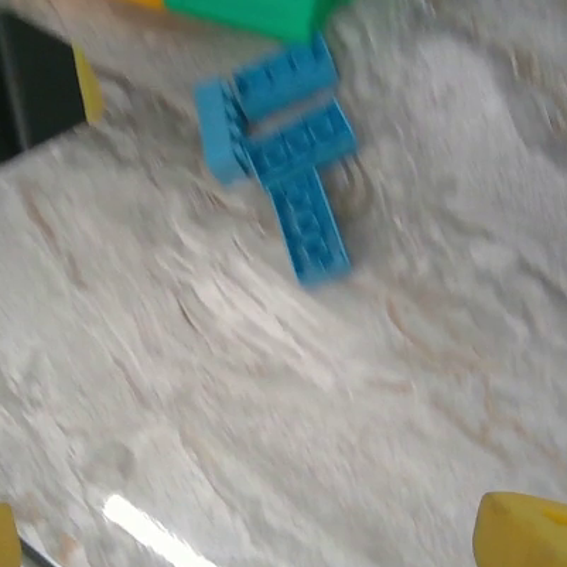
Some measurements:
What distance along the pointing axis separates the jaws from the blue brick @ (317, 253)?
Options: 2.5 inches | 4.8 inches | 18.0 inches | 9.3 inches
9.3 inches
how far left-right is the blue brick @ (317, 253) relative to the hand
Options: left: 1.8 inches | right: 1.8 inches
right: 1.8 inches
How far is the green container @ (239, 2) beyond where the jaws currently end, along the gripper axis?
Options: 13.5 inches | 25.9 inches
13.5 inches
